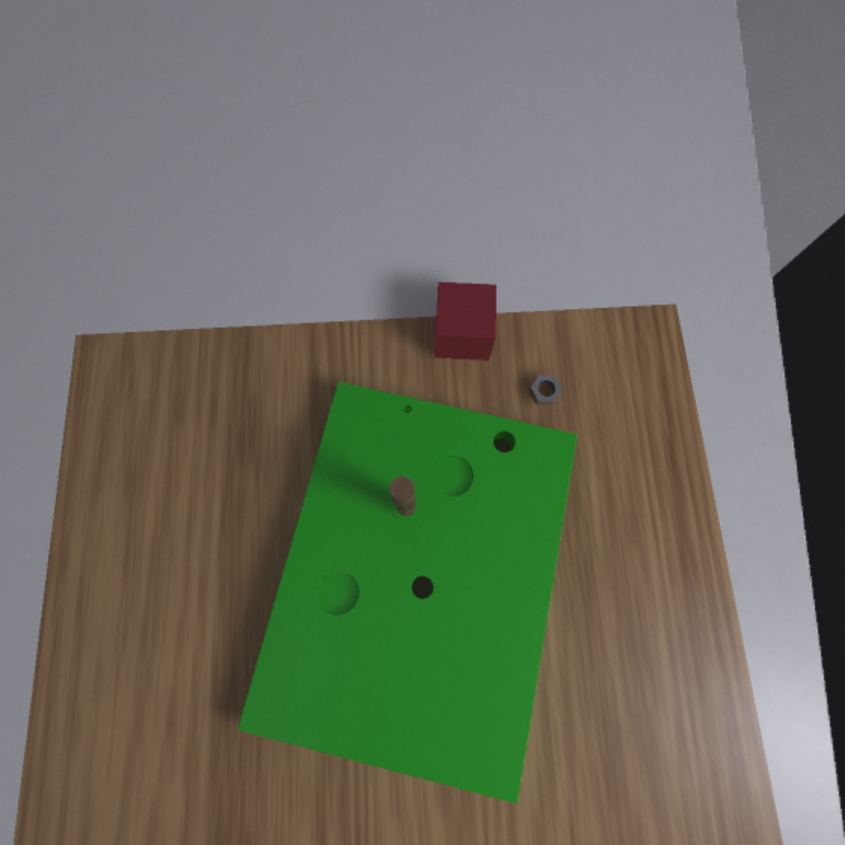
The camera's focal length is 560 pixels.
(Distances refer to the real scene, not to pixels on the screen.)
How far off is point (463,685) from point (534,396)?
16.2 cm
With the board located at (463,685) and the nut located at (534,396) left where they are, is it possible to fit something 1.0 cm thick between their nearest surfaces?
Yep
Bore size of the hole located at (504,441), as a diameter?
1.3 cm
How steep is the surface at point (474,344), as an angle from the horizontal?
89 degrees
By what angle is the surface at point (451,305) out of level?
0 degrees
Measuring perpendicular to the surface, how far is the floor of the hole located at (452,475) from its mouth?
0.4 cm
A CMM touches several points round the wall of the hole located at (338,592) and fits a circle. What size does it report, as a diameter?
2.2 cm
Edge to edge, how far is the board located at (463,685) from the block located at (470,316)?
3.3 cm
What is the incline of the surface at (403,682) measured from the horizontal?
0 degrees
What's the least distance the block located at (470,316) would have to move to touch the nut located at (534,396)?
3.0 cm
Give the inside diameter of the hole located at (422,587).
1.2 cm
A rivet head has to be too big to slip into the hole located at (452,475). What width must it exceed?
2.3 cm
